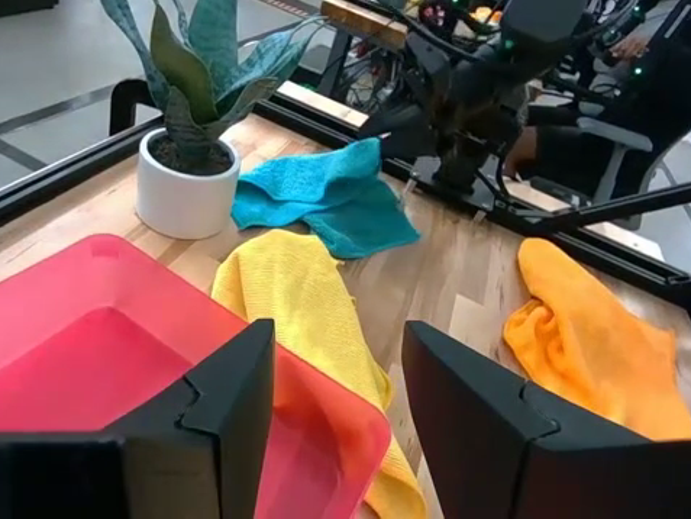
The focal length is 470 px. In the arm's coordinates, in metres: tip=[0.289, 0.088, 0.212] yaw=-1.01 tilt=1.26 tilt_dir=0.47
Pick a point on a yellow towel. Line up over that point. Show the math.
Yellow towel: pixel (277, 280)
Spot straight below the gripper: below the image
Error right in the image ≈ 0.011 m
Error up in the image ≈ 0.210 m
Image right, in the arm's axes = (cos(yaw), sin(yaw)) = (cos(-1.01), sin(-1.01)) = (0.532, -0.847)
Image up, in the arm's axes = (-sin(yaw), cos(yaw)) = (0.847, 0.532)
Move = error right · image right + error up · image up = 0.011 · (0.532, -0.847) + 0.210 · (0.847, 0.532) = (0.184, 0.102) m
New position = tip + move = (0.289, 0.088) + (0.184, 0.102) = (0.473, 0.190) m
Length of the move = √(0.184² + 0.102²) = 0.210 m
Lined up already (within 0.02 m)? 0.210 ≥ 0.02, so no
